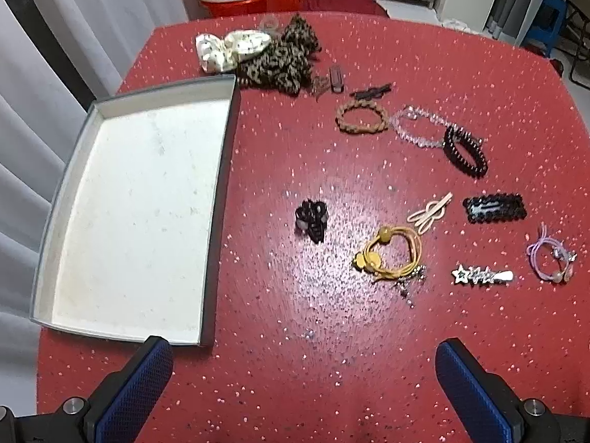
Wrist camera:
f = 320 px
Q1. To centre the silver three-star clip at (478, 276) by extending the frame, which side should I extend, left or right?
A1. Right

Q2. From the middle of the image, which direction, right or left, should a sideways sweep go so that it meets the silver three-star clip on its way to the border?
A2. Right

